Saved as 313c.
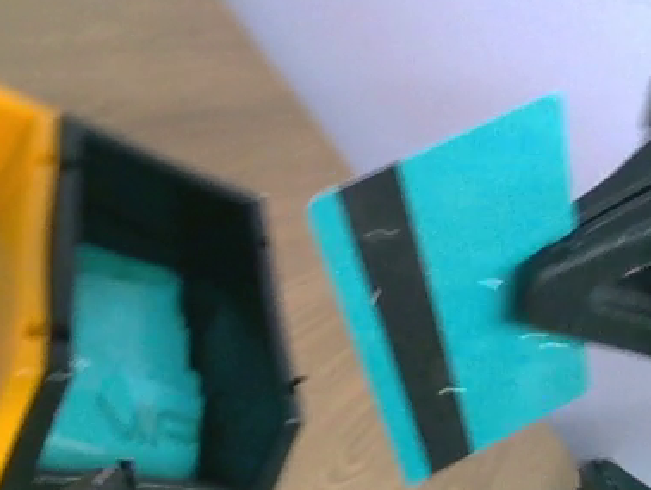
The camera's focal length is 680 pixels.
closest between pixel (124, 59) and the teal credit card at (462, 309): The teal credit card at (462, 309).
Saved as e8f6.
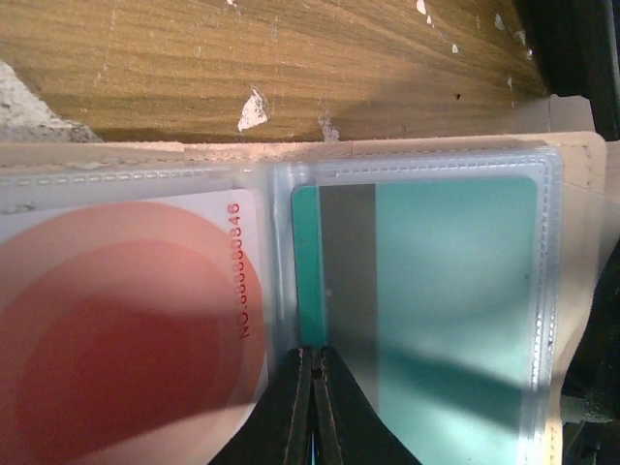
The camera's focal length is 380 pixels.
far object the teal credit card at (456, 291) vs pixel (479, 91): Pixel (479, 91).
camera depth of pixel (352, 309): 90 mm.
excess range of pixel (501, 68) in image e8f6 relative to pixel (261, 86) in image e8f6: 77 mm.
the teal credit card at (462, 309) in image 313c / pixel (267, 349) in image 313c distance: 198 mm.
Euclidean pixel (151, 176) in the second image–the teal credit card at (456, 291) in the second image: 71 mm.
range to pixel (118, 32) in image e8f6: 64 mm.
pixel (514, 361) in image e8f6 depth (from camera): 94 mm.
